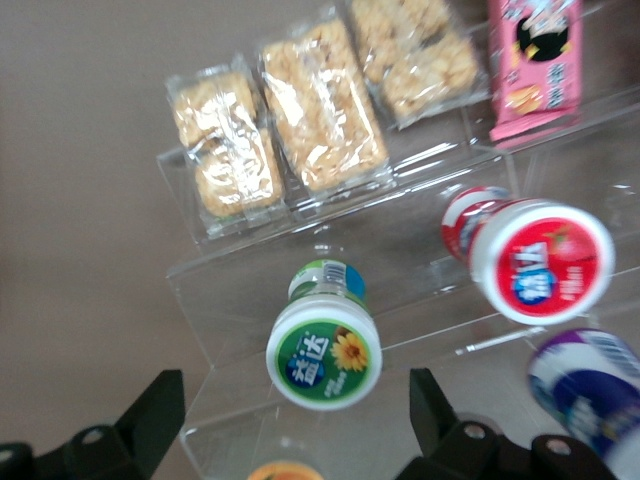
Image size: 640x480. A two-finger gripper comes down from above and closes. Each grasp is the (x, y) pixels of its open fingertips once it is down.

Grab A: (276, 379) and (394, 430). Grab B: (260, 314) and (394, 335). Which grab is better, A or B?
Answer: B

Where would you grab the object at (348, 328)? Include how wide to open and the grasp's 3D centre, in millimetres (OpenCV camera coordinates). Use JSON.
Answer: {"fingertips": [[255, 324], [397, 338]], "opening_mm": 77, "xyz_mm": [1, 49, 208]}

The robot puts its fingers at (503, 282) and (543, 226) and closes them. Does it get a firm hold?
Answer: No

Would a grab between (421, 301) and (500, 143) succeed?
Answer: No

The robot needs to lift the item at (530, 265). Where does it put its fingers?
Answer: [[473, 312], [566, 184]]

